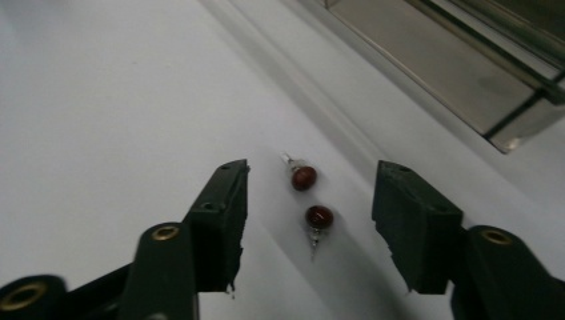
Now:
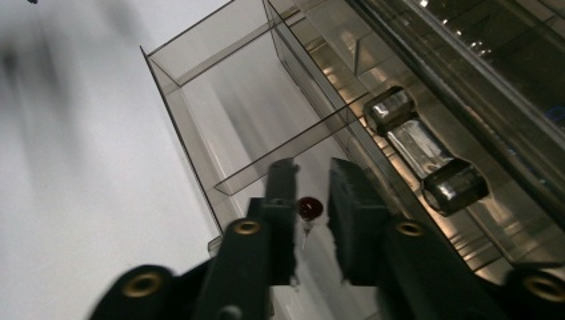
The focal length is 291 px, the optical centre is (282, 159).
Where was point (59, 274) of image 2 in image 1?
[61, 93]
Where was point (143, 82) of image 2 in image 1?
out of view
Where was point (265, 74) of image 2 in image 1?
out of view
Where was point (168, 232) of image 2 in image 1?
[171, 31]
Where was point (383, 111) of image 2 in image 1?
out of view
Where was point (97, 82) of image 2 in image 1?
out of view
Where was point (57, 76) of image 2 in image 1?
out of view
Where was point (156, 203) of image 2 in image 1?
[155, 13]
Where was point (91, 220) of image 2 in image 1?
[88, 44]
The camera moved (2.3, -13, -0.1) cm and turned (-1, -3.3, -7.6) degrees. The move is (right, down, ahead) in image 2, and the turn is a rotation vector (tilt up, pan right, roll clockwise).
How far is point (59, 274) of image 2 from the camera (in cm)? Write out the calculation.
In image 1: (61, 93)
Lens distortion: small
With the camera's turn undone = (61, 93) rotated by (1, 3.3, 7.6) degrees = (96, 64)
Disparity in y = 64 − 274 = -210 px
Pixels from centre = 64 − 159 = -95 px
Depth = (focal length × move down − pixels from centre × move ahead) ÷ disparity = (291 × (-13) − (-95) × (-0.1)) ÷ (-210) = (-3783 − 9.5) ÷ (-210) = -3792.5 ÷ (-210) = 18.1 cm
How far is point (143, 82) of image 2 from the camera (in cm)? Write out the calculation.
In image 1: out of view, so can't triangulate
Estimated depth ≈ 21.9 cm
